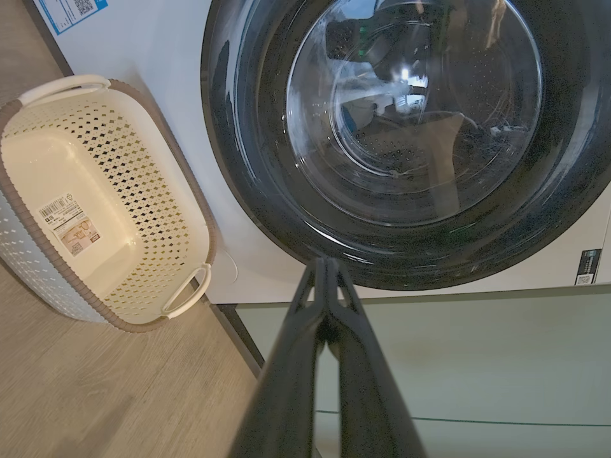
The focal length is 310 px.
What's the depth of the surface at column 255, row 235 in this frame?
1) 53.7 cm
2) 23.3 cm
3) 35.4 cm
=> 1)
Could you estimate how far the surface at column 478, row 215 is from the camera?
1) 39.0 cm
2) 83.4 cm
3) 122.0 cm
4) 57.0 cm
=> 1)
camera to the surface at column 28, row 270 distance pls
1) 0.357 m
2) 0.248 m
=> 1)
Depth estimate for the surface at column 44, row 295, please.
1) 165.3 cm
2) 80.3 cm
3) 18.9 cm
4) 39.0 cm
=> 4)
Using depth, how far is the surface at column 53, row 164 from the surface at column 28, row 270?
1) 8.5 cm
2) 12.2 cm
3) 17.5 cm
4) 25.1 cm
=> 3)
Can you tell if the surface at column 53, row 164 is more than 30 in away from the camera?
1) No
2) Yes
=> 1)
